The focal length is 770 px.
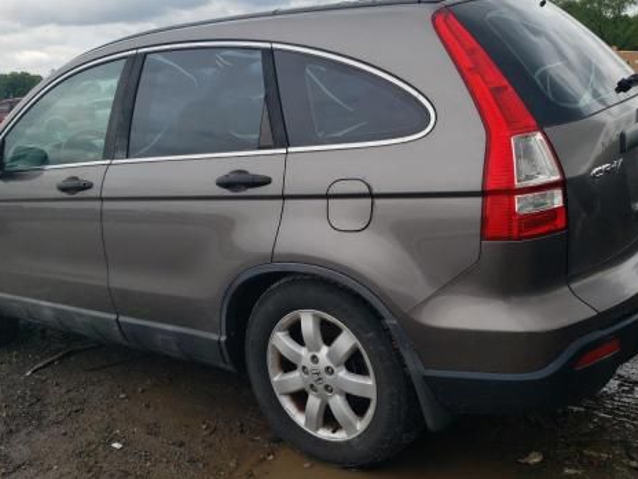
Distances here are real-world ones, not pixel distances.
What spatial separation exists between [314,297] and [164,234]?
847 millimetres

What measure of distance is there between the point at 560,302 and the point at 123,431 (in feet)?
7.20

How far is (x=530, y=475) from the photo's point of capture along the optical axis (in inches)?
119

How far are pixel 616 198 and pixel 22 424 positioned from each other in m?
3.00

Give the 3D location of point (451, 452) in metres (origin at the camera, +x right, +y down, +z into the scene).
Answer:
(0.55, 0.89, 3.24)

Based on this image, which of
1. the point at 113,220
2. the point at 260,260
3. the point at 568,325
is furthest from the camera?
the point at 113,220

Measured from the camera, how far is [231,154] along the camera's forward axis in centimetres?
317

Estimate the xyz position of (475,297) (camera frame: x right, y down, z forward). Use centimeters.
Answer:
(52, 20, 259)

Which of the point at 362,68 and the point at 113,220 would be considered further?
the point at 113,220

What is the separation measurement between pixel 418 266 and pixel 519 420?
3.79ft

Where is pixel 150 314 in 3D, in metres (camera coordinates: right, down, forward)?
(-0.79, 0.35, 3.59)

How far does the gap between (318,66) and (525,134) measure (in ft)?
2.92

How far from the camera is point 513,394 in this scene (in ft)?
8.61

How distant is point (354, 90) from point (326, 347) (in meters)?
0.99

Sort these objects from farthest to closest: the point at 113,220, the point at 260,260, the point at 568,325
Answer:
the point at 113,220 → the point at 260,260 → the point at 568,325

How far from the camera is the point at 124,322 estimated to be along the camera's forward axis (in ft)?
12.2

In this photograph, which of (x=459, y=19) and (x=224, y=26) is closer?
(x=459, y=19)

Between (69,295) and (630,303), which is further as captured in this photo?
(69,295)

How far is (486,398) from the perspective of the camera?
268 cm

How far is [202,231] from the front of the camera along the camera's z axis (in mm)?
3230

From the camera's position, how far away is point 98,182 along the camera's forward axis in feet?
12.0

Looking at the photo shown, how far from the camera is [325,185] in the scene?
2848 millimetres

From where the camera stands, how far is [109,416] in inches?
152
